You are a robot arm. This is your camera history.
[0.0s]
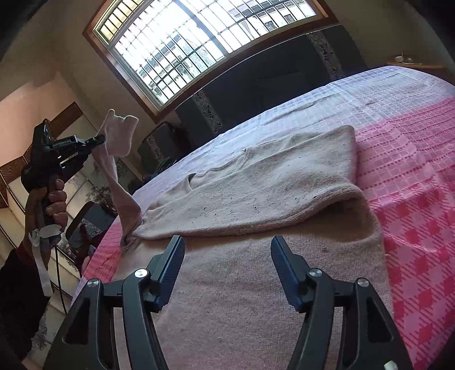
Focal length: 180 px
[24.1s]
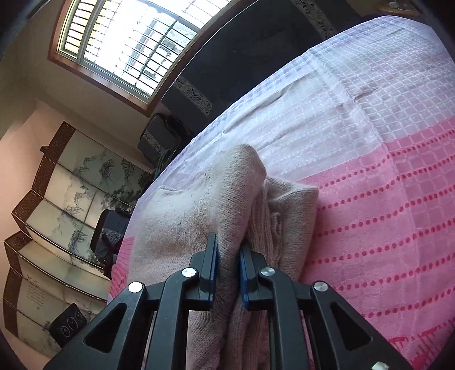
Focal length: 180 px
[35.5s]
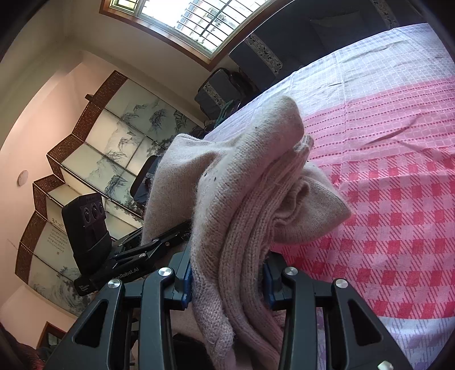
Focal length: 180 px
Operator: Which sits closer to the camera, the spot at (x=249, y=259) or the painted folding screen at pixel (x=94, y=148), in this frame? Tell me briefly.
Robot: The spot at (x=249, y=259), I think.
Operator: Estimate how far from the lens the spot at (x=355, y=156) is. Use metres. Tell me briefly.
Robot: About 0.155 m.
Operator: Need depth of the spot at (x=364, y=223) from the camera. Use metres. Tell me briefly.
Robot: Depth: 0.119 m.
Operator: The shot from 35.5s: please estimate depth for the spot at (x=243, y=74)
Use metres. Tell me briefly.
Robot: Roughly 1.298 m from the viewpoint.
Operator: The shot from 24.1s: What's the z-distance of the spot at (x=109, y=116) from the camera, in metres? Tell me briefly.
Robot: Its depth is about 1.576 m.
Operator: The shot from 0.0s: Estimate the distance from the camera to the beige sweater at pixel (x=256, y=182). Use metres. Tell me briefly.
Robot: 0.226 m.
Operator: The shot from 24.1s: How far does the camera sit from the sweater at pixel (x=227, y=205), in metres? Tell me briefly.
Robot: About 0.110 m.
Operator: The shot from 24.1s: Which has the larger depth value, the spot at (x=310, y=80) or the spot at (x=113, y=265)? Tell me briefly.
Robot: The spot at (x=113, y=265) sits farther back.
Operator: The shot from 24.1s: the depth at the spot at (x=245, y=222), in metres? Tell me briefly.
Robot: I'd estimate 0.107 m.
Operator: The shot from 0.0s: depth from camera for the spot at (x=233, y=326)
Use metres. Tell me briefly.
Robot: Roughly 0.114 m.
